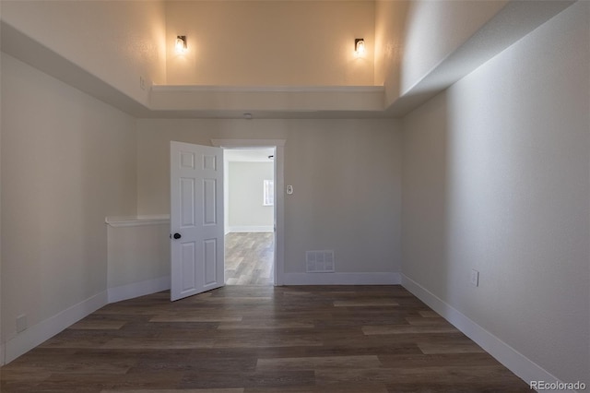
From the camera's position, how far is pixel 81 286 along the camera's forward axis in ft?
10.2

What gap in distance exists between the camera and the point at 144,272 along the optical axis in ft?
12.7

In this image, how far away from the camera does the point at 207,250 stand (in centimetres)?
403

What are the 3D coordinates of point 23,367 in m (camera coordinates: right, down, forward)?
(-2.13, 1.34, 2.27)

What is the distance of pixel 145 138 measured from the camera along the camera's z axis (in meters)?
4.16

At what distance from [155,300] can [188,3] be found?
4156 mm

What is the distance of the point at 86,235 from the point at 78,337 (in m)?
1.03

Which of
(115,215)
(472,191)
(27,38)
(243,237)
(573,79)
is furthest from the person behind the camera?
(243,237)

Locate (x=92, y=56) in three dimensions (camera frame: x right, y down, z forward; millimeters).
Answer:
(-1881, -1298, 2680)

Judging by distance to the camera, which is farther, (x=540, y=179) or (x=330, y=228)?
(x=330, y=228)

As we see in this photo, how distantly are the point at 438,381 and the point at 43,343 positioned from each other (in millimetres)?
3365

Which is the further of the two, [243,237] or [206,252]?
[243,237]

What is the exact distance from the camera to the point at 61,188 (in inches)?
112

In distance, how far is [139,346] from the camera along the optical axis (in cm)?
260

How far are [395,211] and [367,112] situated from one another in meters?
1.52

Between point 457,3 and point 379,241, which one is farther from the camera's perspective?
point 379,241

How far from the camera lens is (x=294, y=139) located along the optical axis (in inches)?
167

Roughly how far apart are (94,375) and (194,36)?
4.22m

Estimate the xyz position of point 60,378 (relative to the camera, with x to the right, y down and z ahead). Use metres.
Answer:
(-1.75, 1.36, 2.15)

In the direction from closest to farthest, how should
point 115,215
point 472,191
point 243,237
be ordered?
1. point 472,191
2. point 115,215
3. point 243,237

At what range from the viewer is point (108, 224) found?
11.5ft

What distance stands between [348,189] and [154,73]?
10.4ft

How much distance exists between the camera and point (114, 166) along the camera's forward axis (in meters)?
3.66
